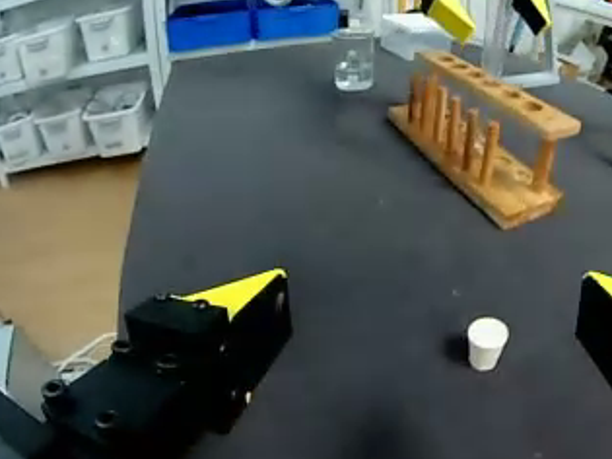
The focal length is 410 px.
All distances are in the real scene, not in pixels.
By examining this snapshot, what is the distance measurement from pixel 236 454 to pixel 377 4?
2.485 meters

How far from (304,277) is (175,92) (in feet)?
1.547

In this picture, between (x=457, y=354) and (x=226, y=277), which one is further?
(x=226, y=277)

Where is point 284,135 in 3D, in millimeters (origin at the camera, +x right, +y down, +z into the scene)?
(-27, -108, 474)

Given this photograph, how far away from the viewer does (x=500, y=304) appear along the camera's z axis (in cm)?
24.1

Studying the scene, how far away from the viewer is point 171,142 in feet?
1.558

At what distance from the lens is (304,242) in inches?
12.57

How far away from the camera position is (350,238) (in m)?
0.317

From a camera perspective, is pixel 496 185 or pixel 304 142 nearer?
pixel 496 185

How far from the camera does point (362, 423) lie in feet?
0.644

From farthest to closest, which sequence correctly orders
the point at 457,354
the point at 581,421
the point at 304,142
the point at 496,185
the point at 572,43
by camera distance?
1. the point at 572,43
2. the point at 304,142
3. the point at 496,185
4. the point at 457,354
5. the point at 581,421

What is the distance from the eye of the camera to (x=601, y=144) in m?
0.381

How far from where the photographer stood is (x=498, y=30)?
0.291 meters

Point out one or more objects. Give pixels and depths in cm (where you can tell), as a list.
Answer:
- glass beaker [356,55]
- stopper [486,343]: 19.2 cm
- rack [486,137]: 29.9 cm

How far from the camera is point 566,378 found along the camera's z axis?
186 mm

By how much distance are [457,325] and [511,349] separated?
0.037 metres

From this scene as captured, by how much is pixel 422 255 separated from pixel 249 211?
6.00 inches

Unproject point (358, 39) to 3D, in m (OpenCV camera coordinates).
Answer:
(0.065, -0.262, 0.526)
